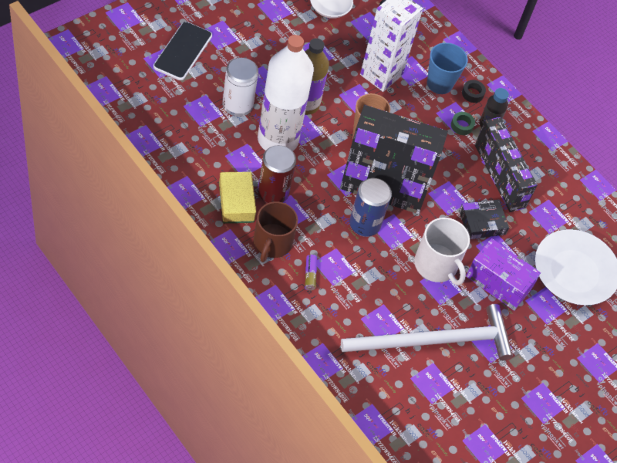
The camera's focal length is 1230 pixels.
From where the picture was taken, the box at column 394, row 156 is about 240 centimetres away.
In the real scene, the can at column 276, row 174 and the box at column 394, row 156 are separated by 23 centimetres, point to point.
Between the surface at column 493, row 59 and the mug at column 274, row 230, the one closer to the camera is the mug at column 274, row 230.
